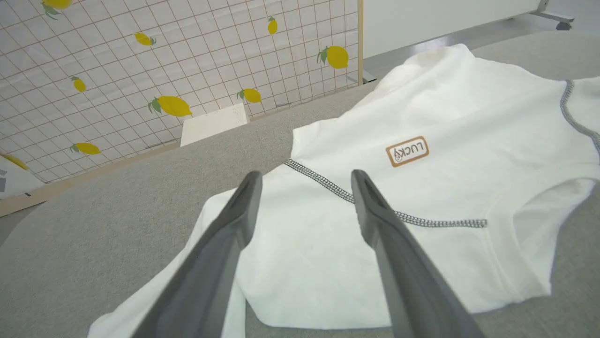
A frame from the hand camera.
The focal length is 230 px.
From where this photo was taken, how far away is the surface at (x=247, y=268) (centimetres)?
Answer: Around 18.1 centimetres.
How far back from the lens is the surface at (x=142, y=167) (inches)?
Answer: Around 12.7 inches.
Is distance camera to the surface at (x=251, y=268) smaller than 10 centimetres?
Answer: No.
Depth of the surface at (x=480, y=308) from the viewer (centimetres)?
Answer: Around 14.3 centimetres.
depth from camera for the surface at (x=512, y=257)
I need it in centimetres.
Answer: Around 15.3 centimetres.
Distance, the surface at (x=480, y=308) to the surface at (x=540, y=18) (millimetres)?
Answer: Around 1858 millimetres.
